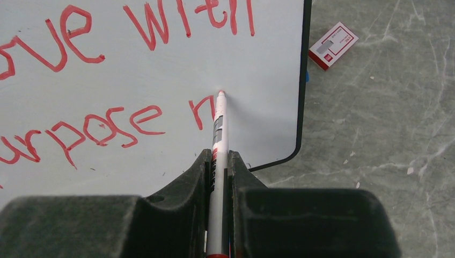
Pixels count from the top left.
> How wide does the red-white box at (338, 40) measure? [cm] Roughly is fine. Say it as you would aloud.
four centimetres
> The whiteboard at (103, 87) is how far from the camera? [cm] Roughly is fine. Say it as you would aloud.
seventeen centimetres
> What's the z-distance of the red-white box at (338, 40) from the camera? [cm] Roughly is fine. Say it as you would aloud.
thirty-two centimetres
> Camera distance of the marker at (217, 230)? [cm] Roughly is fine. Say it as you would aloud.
ten centimetres
